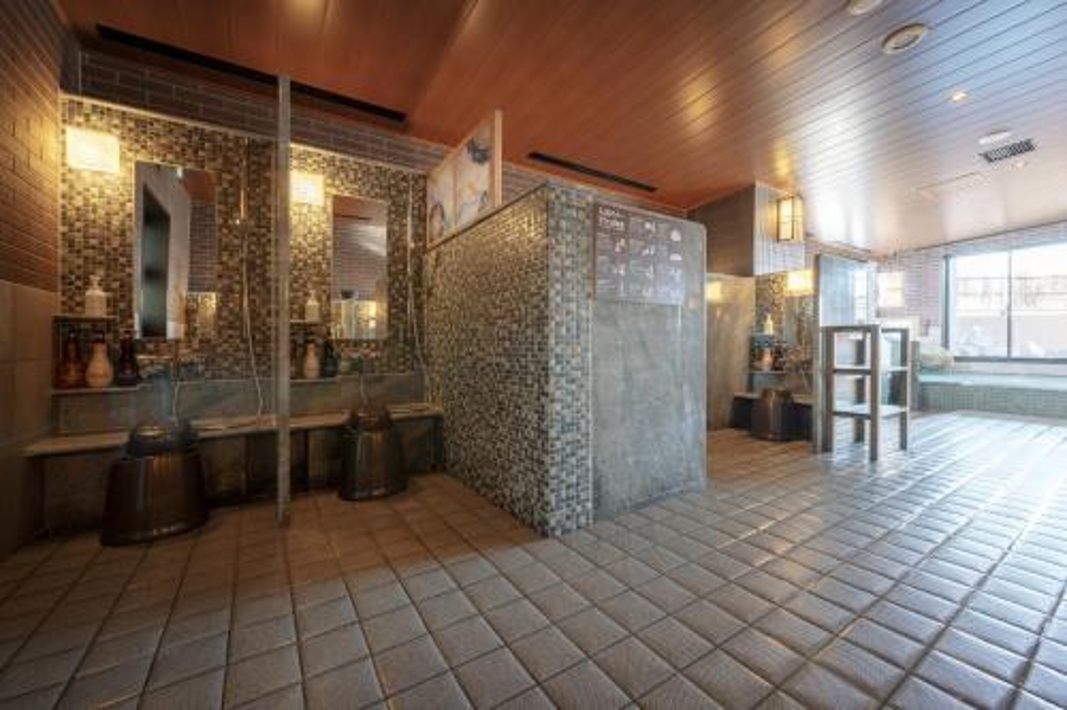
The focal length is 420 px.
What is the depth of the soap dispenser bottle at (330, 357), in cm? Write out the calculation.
Edge pixels: (329, 337), (329, 377)
Actual size: about 31.1 cm
Apparent size = 377 - 337 = 40 px
Depth = focal length * actual size / apparent size = 420 * 31.1 / 40 = 326.6 cm
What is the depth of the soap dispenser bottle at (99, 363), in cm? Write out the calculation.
Edge pixels: (106, 341), (95, 389)
Actual size: about 29.3 cm
Apparent size = sqrt((106 - 95)^2 + (389 - 341)^2) = 49 px
Depth = focal length * actual size / apparent size = 420 * 29.3 / 49 = 251.1 cm
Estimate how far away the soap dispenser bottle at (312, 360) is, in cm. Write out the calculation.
Edge pixels: (311, 341), (311, 379)
Actual size: about 28.8 cm
Apparent size = 379 - 341 = 38 px
Depth = focal length * actual size / apparent size = 420 * 28.8 / 38 = 318.3 cm
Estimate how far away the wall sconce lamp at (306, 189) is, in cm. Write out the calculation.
Edge pixels: (290, 188), (325, 188)
Actual size: about 26.8 cm
Apparent size = 325 - 290 = 35 px
Depth = focal length * actual size / apparent size = 420 * 26.8 / 35 = 321.6 cm
